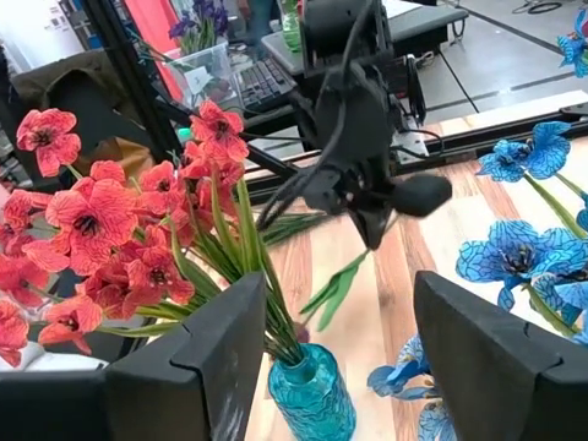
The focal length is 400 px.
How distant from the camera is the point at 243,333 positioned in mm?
86

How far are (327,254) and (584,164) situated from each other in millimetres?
417

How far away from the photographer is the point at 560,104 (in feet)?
2.484

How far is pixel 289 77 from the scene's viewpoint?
1055mm

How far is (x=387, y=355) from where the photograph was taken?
0.428m

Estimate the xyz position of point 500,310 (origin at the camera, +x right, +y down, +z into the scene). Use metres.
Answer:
(0.041, 0.018, 0.078)

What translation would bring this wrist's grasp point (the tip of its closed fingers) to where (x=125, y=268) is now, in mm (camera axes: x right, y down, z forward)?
(-95, 4, 85)

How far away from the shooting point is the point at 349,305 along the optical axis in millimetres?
504

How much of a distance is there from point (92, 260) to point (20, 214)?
0.046 m

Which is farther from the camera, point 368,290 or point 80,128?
point 80,128

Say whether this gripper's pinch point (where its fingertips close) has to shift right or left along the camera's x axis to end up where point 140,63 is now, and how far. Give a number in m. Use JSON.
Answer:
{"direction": "left", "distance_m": 0.256}

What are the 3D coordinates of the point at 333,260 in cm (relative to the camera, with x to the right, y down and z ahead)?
(5.9, 5.9, 58.4)

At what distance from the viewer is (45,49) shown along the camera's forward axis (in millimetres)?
3327

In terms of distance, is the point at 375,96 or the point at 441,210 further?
the point at 441,210

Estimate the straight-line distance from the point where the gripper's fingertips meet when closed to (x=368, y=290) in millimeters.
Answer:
420

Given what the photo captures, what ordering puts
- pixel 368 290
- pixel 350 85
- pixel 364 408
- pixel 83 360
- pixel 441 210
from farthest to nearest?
1. pixel 83 360
2. pixel 441 210
3. pixel 368 290
4. pixel 364 408
5. pixel 350 85

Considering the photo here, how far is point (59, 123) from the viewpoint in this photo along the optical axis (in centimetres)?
20.9

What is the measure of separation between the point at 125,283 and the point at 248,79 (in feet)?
3.580

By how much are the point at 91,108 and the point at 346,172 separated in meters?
1.300

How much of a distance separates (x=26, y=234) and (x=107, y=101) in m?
1.380

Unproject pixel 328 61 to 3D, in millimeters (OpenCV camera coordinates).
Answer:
(33, -151, 377)

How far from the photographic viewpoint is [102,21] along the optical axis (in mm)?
590

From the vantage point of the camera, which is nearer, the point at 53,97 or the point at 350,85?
the point at 350,85

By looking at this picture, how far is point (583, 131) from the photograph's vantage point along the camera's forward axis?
654mm

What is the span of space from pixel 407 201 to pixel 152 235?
269mm

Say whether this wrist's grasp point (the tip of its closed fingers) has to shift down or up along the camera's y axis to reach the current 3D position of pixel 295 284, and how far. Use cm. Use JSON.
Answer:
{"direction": "down", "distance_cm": 7.2}

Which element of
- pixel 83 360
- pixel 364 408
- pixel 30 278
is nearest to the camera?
pixel 30 278
